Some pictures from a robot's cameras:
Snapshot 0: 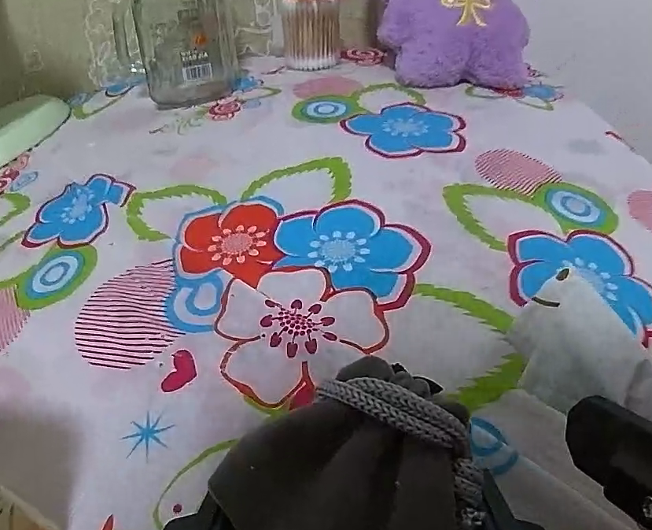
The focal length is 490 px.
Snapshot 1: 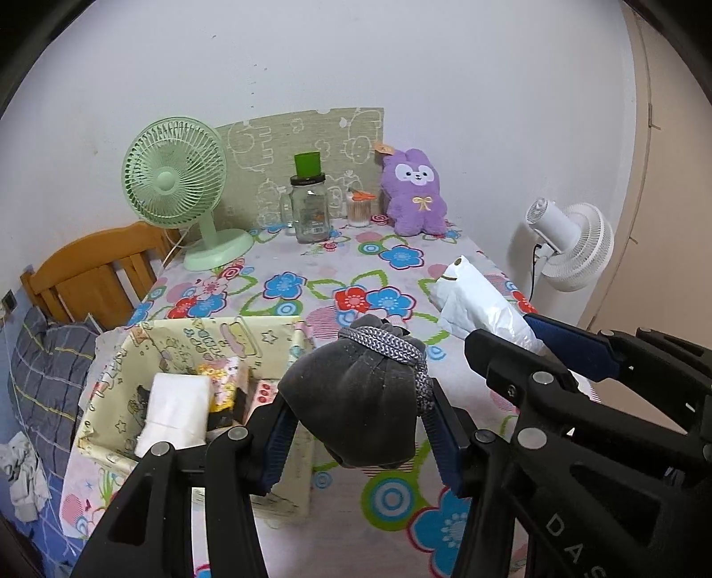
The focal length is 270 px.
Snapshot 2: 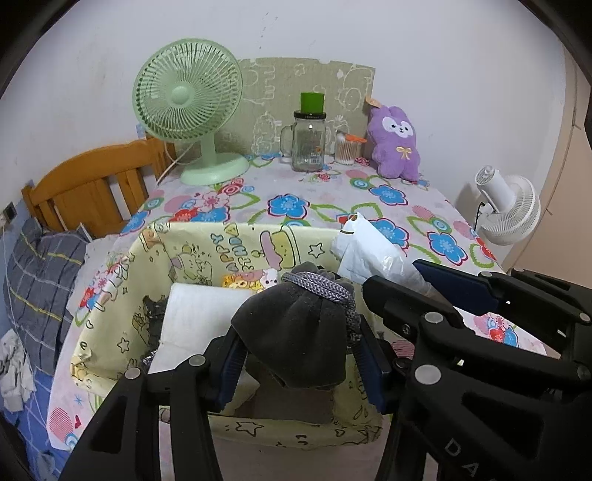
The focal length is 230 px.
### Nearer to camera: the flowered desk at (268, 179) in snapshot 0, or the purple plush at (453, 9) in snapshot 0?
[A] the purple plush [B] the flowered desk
B

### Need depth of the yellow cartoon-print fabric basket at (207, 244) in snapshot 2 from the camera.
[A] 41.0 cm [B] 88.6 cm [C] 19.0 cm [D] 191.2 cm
C

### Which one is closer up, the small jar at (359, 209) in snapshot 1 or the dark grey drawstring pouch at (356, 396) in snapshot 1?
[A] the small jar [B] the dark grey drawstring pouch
B

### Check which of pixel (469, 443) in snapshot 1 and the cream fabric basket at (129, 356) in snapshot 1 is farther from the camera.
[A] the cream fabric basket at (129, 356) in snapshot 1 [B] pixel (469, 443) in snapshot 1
A

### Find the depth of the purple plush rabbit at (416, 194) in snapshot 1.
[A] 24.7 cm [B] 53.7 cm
B

